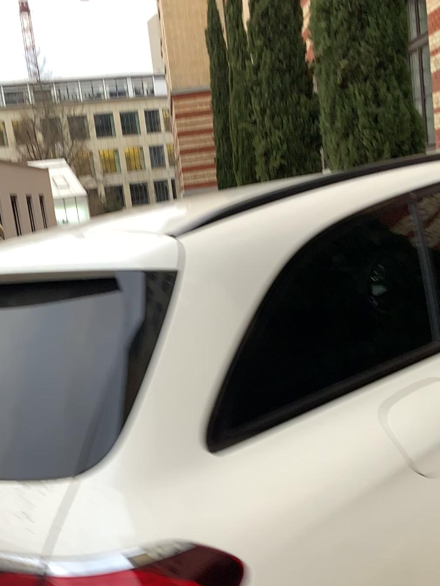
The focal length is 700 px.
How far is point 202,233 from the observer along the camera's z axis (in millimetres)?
1375

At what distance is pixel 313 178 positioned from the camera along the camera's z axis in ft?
5.58

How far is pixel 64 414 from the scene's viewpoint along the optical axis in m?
1.13

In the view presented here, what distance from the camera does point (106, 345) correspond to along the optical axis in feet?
3.92

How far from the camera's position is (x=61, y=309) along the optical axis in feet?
4.22

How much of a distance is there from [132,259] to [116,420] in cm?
32

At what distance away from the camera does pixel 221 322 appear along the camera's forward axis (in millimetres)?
1265

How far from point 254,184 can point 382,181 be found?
32 centimetres

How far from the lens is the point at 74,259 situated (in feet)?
4.33

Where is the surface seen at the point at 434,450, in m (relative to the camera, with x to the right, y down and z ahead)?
(0.41, 0.30, 1.35)

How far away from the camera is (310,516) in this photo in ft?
3.67

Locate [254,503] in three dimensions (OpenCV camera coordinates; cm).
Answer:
(5, 33, 109)

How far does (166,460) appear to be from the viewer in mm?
1088

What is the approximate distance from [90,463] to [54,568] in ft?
0.52

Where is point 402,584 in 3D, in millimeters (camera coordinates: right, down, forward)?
(311, 500, 1199)
